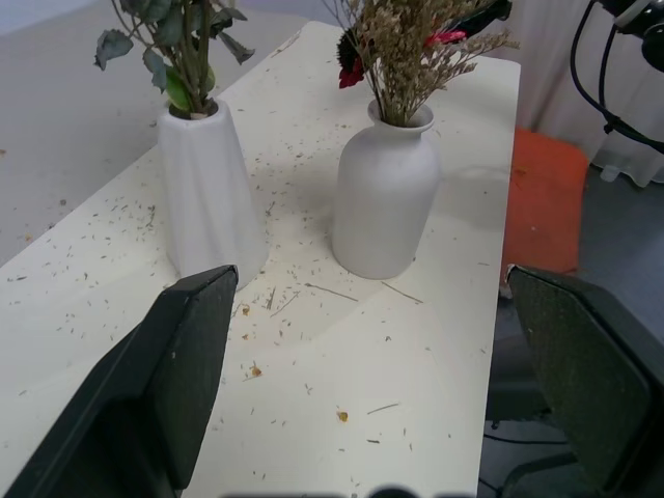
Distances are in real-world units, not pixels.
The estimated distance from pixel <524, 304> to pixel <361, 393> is 20 centimeters.
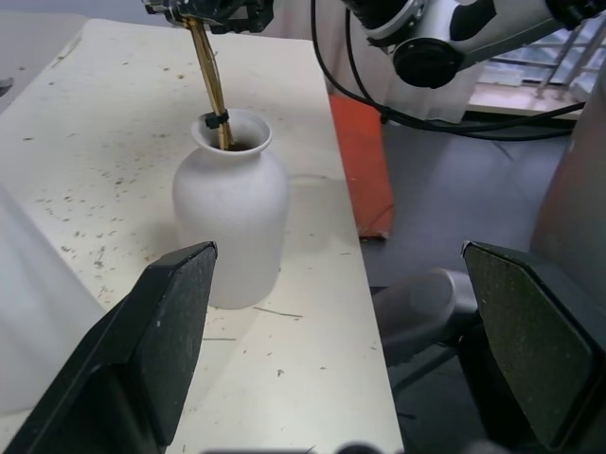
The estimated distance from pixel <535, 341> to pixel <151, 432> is 8 centimeters.
